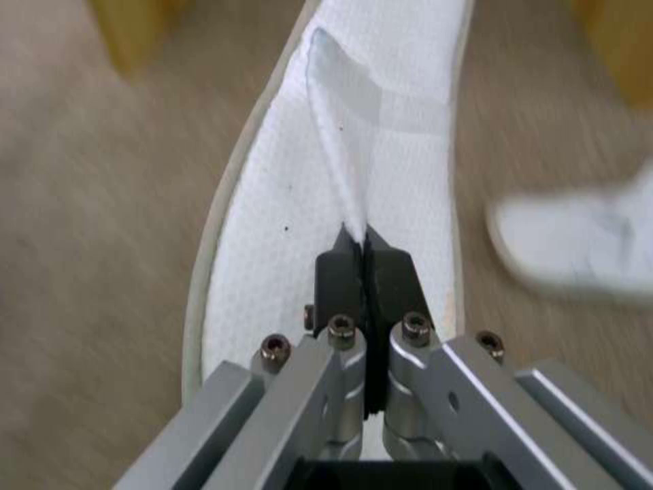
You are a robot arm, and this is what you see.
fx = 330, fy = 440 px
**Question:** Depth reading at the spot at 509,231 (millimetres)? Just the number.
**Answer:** 276

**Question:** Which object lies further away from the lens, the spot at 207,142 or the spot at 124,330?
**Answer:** spot at 207,142

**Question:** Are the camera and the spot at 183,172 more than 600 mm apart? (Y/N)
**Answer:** N

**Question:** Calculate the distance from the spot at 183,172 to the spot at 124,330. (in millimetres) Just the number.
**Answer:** 130

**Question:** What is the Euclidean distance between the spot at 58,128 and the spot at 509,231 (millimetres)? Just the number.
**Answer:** 460

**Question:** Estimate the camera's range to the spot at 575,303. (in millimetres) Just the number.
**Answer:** 267

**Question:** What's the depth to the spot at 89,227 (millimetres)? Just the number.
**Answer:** 296

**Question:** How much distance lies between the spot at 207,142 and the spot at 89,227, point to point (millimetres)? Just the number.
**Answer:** 124

